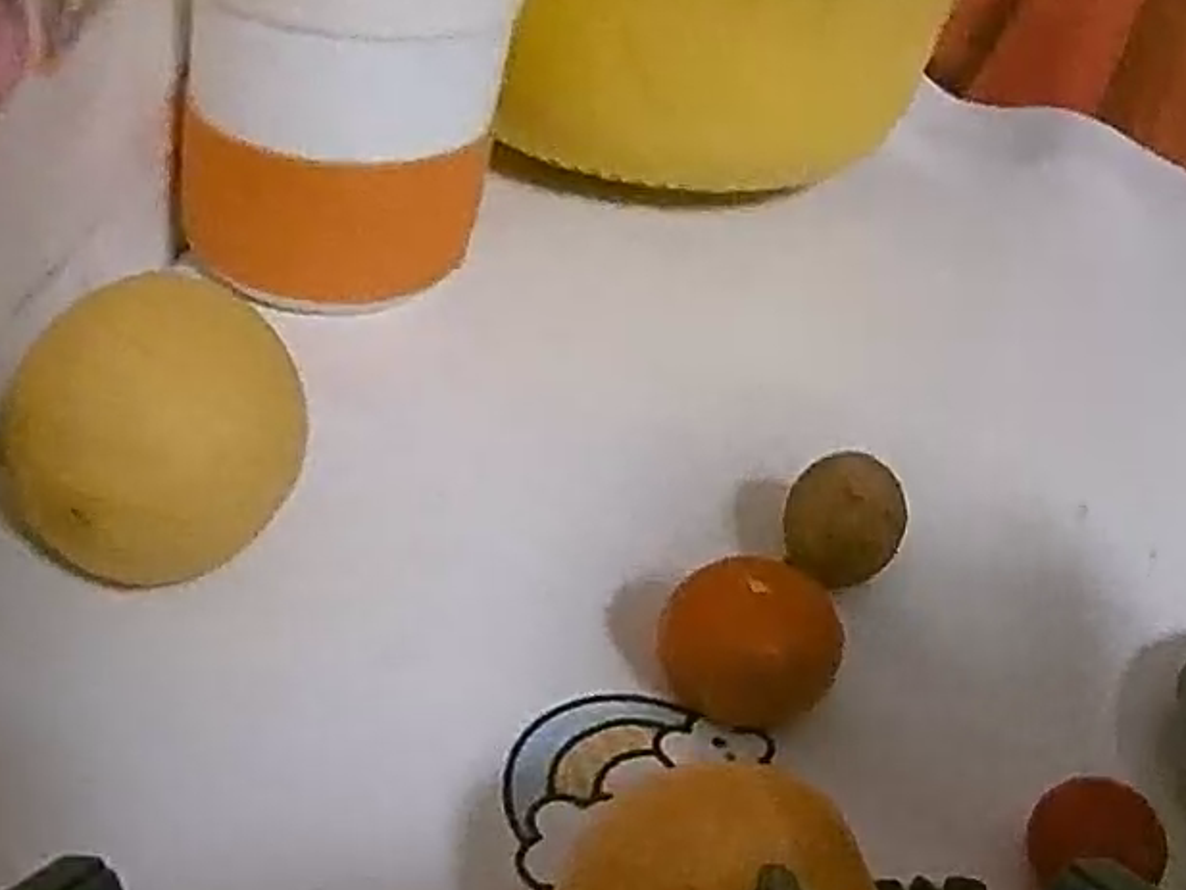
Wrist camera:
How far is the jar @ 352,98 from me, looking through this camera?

31.6cm

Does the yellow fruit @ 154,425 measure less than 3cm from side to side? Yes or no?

No

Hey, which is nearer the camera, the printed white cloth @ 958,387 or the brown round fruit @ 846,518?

The brown round fruit

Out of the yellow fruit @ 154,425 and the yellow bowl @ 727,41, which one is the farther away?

The yellow bowl

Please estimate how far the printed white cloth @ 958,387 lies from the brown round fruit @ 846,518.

10.8cm

